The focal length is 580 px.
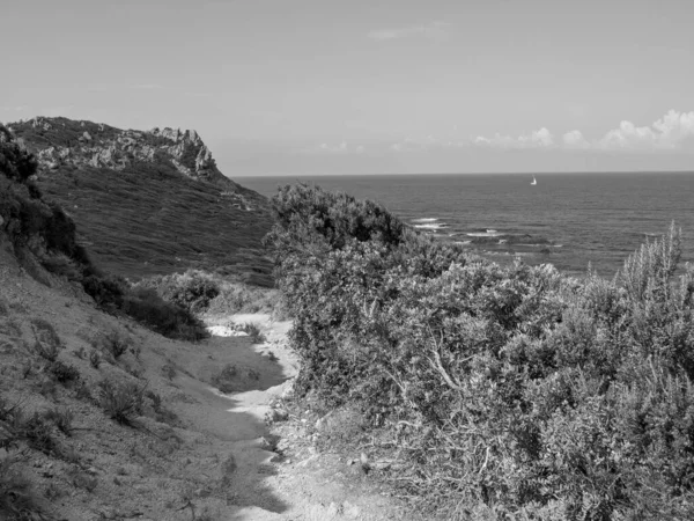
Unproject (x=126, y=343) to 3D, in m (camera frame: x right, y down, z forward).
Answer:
(-5.13, 1.93, 13.52)

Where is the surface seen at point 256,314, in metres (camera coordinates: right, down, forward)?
(-3.95, 2.34, 25.27)

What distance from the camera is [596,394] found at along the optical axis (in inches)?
243

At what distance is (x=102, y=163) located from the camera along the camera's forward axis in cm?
6191

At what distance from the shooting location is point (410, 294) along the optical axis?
9977 millimetres

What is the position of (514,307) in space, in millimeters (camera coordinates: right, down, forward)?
(2502, 701, 8688)

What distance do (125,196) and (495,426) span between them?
53.0 meters

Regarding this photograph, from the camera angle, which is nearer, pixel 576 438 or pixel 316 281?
pixel 576 438

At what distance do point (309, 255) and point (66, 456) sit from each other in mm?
11443

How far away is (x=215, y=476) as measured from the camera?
916cm

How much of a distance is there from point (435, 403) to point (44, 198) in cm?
1635

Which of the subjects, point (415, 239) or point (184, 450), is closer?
point (184, 450)

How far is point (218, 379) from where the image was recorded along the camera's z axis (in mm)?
15539

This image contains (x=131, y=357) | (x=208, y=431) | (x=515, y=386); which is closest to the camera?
(x=515, y=386)

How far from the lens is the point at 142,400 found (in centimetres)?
1060

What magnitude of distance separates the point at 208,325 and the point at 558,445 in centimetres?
1927

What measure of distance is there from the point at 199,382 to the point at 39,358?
5.47 meters

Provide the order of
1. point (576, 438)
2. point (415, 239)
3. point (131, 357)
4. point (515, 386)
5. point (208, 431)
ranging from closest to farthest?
point (576, 438)
point (515, 386)
point (208, 431)
point (131, 357)
point (415, 239)

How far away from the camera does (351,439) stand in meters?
10.5

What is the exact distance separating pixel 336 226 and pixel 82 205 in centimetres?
3422

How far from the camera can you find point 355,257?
13.1m

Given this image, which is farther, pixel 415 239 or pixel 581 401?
pixel 415 239

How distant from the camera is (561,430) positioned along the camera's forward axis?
19.9 ft
